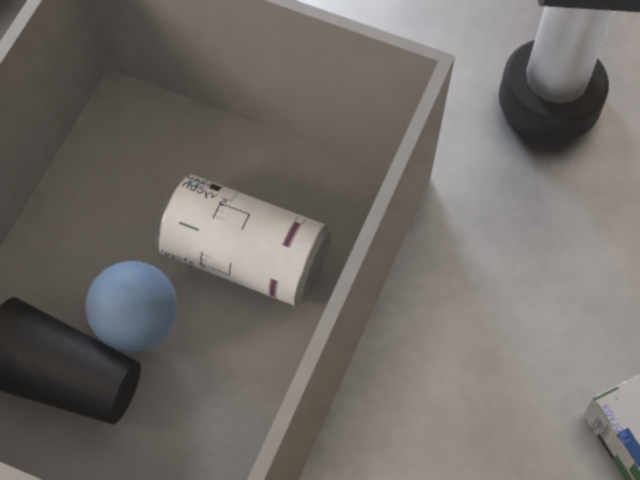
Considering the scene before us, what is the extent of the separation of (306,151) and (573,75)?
0.225 m

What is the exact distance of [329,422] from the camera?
98.6 cm

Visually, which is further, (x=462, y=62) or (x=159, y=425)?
(x=462, y=62)

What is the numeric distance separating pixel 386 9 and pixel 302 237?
28.7 centimetres

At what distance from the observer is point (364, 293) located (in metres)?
0.935

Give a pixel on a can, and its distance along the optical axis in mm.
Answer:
[242,239], 982 mm

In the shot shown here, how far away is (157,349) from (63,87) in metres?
0.224

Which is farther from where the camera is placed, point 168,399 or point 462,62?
point 462,62

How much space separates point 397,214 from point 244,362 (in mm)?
167

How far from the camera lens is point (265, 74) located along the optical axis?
103.9 cm

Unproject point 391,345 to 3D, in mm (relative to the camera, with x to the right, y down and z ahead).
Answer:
(55, 81, 1017)

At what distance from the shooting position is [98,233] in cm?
105.2

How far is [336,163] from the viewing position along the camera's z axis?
1090mm

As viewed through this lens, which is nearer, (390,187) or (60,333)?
(390,187)

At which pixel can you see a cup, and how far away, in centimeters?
(62, 365), 93.1 centimeters

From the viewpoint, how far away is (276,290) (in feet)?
3.247

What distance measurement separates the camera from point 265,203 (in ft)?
3.301

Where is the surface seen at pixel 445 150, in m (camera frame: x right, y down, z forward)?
(0.105, -0.075, 1.103)

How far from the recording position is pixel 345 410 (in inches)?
39.00
